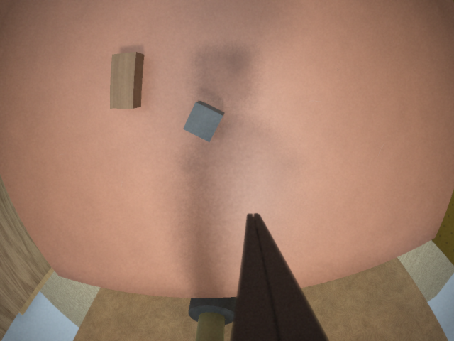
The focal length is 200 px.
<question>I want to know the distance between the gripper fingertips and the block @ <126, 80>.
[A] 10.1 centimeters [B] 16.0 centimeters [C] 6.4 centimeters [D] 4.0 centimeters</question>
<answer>B</answer>
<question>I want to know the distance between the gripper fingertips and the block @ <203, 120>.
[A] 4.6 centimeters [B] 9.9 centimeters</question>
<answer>B</answer>
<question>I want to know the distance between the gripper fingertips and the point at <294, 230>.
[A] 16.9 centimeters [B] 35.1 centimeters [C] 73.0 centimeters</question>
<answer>A</answer>
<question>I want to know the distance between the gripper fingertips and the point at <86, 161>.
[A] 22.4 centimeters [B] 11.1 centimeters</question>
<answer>A</answer>
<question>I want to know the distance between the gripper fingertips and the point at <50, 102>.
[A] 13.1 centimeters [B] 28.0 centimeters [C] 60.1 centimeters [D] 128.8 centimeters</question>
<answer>B</answer>
